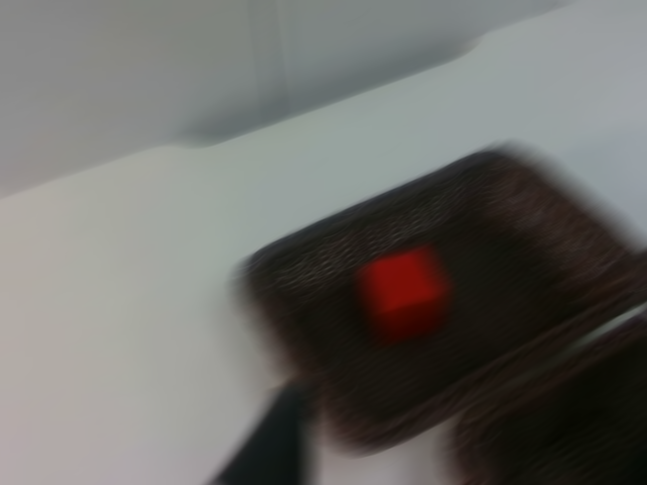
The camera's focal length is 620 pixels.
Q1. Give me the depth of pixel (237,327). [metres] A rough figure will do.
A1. About 0.54 m

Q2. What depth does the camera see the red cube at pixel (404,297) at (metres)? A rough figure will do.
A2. About 0.47 m

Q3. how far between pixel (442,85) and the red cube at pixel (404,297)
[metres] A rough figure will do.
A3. About 0.38 m

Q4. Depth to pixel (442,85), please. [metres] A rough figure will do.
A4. About 0.76 m

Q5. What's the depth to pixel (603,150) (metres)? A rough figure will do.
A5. About 0.67 m

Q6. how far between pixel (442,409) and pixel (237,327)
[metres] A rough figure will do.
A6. About 0.20 m

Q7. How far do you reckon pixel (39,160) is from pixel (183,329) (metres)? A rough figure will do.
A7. About 0.26 m

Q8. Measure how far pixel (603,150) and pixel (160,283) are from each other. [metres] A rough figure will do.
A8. About 0.48 m

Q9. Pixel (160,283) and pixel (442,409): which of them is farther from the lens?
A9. Pixel (160,283)

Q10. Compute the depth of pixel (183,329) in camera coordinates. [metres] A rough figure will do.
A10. About 0.54 m

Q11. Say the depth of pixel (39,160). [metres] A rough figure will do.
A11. About 0.64 m

